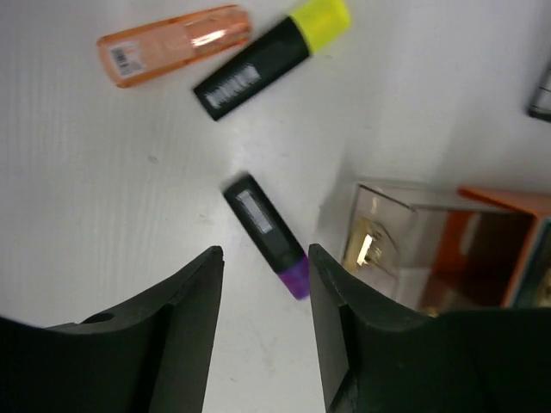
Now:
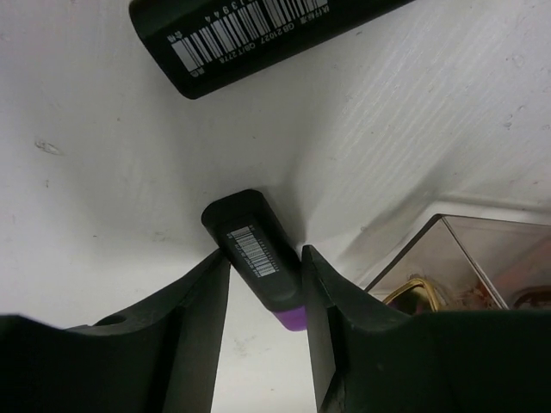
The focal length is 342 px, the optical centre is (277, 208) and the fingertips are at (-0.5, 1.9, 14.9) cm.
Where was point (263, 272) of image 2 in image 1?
[263, 227]
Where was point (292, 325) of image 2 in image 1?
[294, 290]
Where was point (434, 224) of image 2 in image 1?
[361, 191]
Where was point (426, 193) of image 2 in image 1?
[347, 175]
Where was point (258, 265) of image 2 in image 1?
[259, 222]
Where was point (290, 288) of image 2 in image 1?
[285, 245]
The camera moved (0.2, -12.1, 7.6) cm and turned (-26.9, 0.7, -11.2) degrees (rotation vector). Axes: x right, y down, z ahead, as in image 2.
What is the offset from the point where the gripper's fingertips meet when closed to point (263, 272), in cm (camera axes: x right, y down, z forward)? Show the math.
In image 1: (263, 227)
Lens distortion: small
Without the rotation = (263, 227) rotated by (26.9, -0.7, 11.2) degrees = (270, 55)
Shift in y = 55 − 272 = -217 px
Pixels from centre = 55 − 208 = -153 px
Depth = (focal length × move down − pixels from centre × move ahead) / shift = (342 × (-12.1) − (-153) × 7.6) / (-217) = (-4138.2 − (-1162.8)) / (-217) = -2975.4 / (-217) = 13.7 cm
Right of the camera = (x − centre x) × depth / focal length = (263 − 277) × 13.7 / 342 = -0.6 cm
Down from the camera = (y − centre y) × depth / focal length = (272 − 208) × 13.7 / 342 = 2.6 cm
From the fingertips = (right, down, depth) − fingertips = (-0.6, 2.6, 13.7) − (-0.5, 1.9, 14.9) = (-0.1, 0.7, -1.2) cm
If I closed now, would that point be between the fingertips? yes
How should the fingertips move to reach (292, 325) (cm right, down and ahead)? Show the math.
In image 1: (294, 290)
Lens distortion: small
Without the rotation = (294, 290) rotated by (26.9, -0.7, 11.2) degrees = (289, 129)
Shift in y = 129 − 325 = -196 px
Pixels from centre = 129 − 208 = -79 px
Depth = (focal length × move down − pixels from centre × move ahead) / shift = (342 × (-12.1) − (-79) × 7.6) / (-196) = (-4138.2 − (-600.4)) / (-196) = -3537.8 / (-196) = 18.1 cm
Right of the camera = (x − centre x) × depth / focal length = (292 − 277) × 18.1 / 342 = 0.8 cm
Down from the camera = (y − centre y) × depth / focal length = (325 − 208) × 18.1 / 342 = 6.2 cm
From the fingertips = (right, down, depth) − fingertips = (0.8, 6.2, 18.1) − (-0.5, 1.9, 14.9) = (1.3, 4.3, 3.2) cm
If I closed now, would that point be between the fingertips? no
